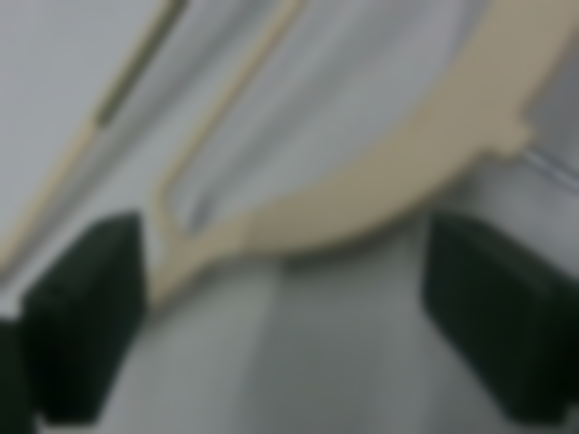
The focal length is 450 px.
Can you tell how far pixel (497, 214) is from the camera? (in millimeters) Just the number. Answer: 109
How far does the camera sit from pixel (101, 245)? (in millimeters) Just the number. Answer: 84
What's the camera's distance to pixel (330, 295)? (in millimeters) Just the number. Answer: 121
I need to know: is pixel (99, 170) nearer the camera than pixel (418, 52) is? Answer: no
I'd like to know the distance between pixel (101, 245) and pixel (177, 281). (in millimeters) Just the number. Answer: 64
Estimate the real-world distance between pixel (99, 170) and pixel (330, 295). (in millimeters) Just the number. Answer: 121
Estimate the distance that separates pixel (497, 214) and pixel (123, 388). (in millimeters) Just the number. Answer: 124
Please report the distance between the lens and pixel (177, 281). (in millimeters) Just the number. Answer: 146
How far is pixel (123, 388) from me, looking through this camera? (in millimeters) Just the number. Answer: 144
